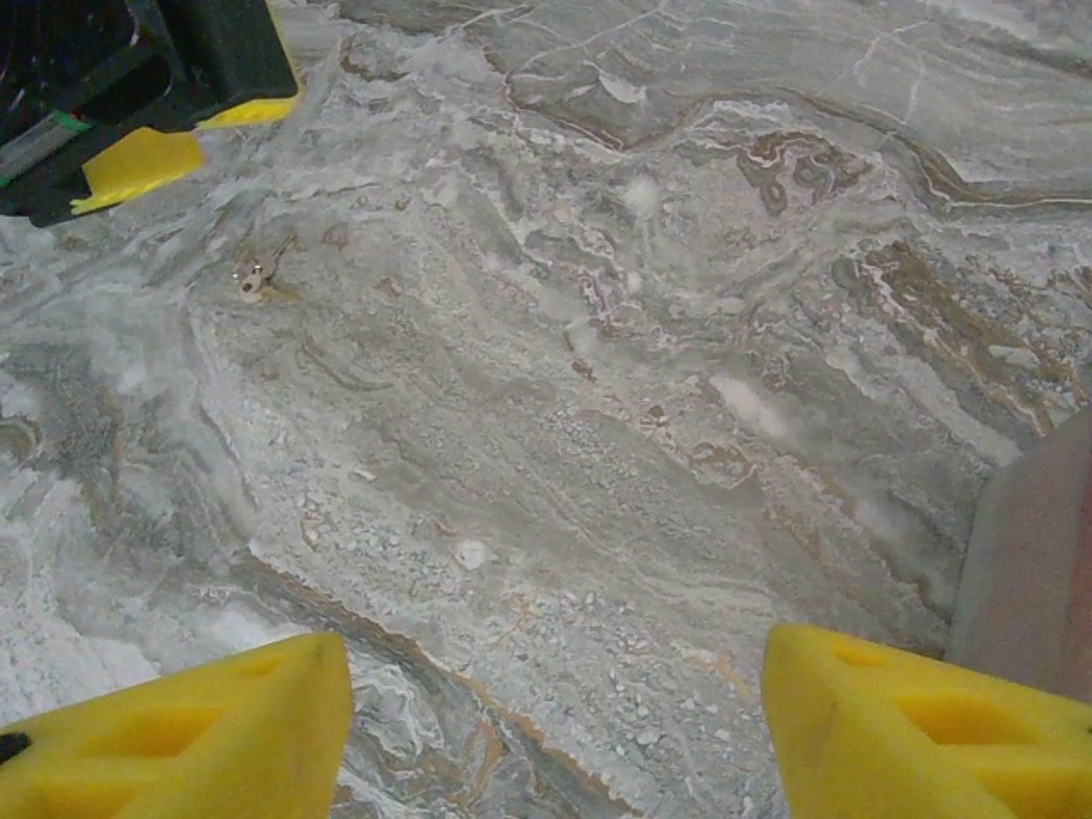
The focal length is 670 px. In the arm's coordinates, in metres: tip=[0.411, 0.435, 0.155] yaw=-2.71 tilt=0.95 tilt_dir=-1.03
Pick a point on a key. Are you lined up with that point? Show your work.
Key: pixel (256, 278)
Where the gripper would land if it went straight down: (620, 723)
Gap right in the picture ≈ -0.154 m
Gap up in the picture ≈ 0.189 m
Picture right, in the arm's axes = (cos(yaw), sin(yaw)) = (cos(-2.71), sin(-2.71)) = (-0.908, -0.418)
Picture up, in the arm's axes = (-sin(yaw), cos(yaw)) = (0.418, -0.908)
Move = gap right · picture right + gap up · picture up = -0.154 · (-0.908, -0.418) + 0.189 · (0.418, -0.908) = (0.219, -0.107) m
Goal = tip + move = (0.411, 0.435) + (0.219, -0.107) = (0.630, 0.328) m
Length of the move = √(0.219² + (-0.107)²) = 0.244 m
Lined up (within 0.02 m)? 0.244 ≥ 0.02, so no
